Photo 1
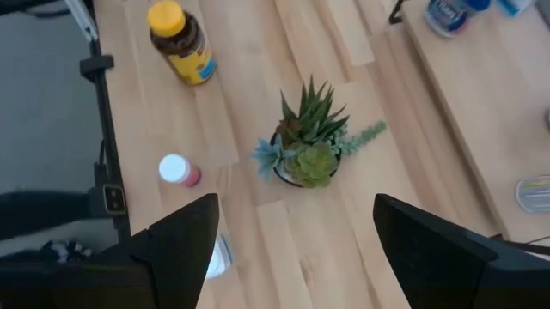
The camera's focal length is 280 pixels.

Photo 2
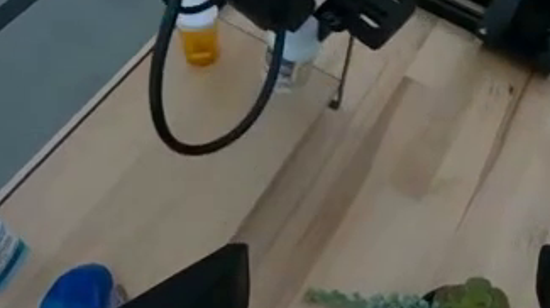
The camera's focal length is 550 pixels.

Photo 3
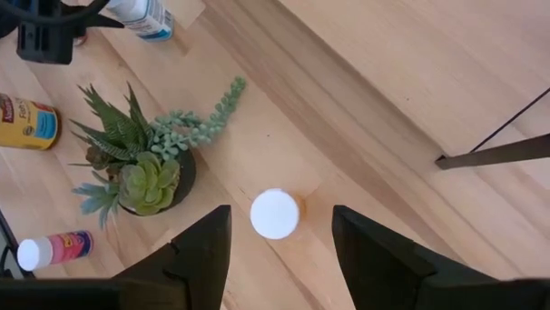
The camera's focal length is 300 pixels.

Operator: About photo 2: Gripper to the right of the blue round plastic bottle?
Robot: Yep
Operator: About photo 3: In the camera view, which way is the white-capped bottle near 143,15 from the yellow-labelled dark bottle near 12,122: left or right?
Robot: Right
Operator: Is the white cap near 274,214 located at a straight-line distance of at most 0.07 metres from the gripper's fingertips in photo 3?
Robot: Nope
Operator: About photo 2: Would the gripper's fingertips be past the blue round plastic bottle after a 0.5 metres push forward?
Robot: Yep
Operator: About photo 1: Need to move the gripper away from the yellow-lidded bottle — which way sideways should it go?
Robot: Right
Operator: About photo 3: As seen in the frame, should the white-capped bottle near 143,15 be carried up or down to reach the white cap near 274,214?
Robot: Down
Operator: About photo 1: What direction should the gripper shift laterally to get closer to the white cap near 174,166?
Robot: Left
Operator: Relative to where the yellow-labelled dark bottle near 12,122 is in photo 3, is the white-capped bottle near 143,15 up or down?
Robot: Up
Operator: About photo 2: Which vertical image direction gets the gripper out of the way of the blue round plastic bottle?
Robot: Up
